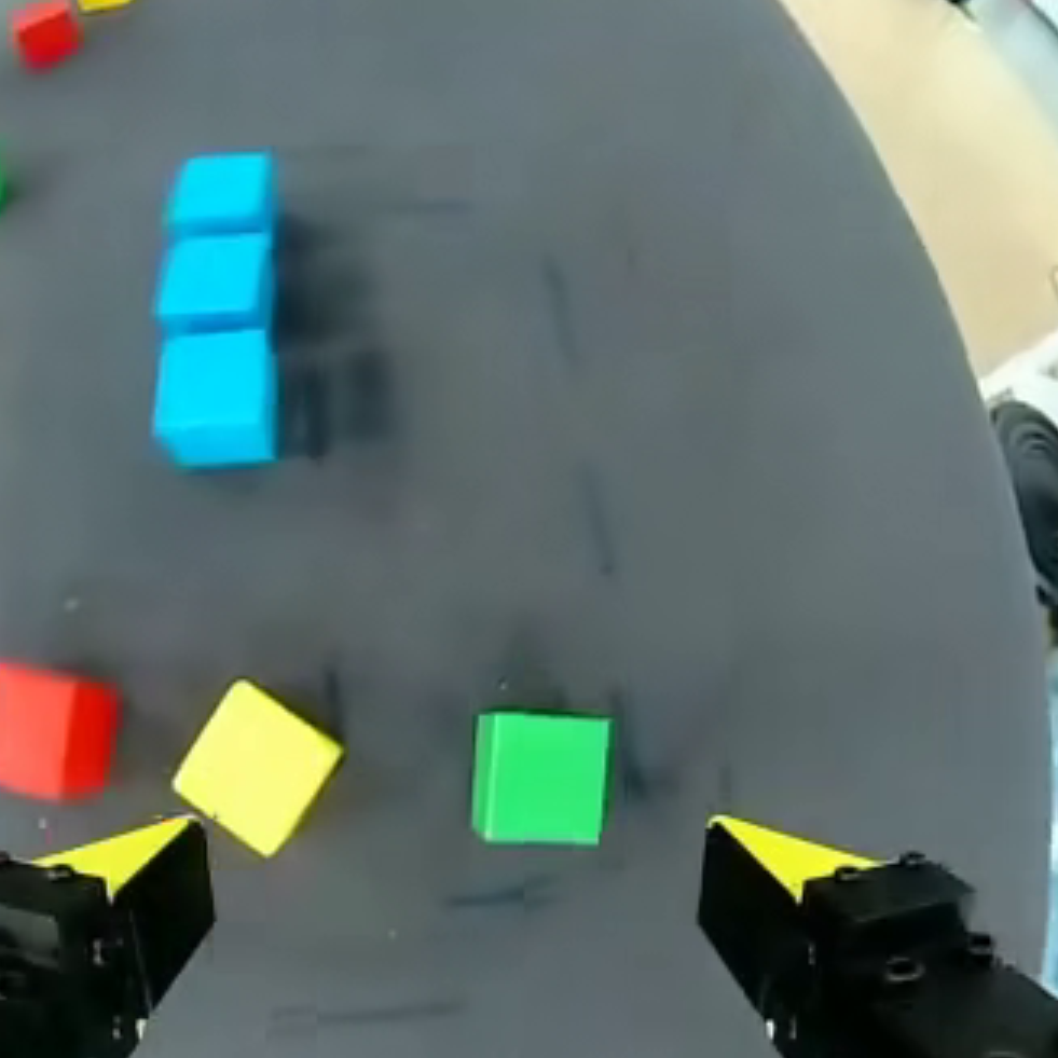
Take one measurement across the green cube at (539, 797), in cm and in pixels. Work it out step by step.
Physical size ≈ 3.3 cm
Edges: (537, 847), (545, 714)
Apparent size = √((545 - 537)² + (847 - 714)²) = 133 px
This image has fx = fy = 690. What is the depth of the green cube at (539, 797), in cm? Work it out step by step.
Depth = focal length · physical size / apparent size = 690 · 3.3 / 133 = 17.1 cm
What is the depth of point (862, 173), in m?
0.275
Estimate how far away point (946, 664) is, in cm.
22.0
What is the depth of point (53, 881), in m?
0.067
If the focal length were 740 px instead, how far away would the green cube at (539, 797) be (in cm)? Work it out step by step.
Depth = focal length · physical size / apparent size = 740 · 3.3 / 133 = 18.4 cm
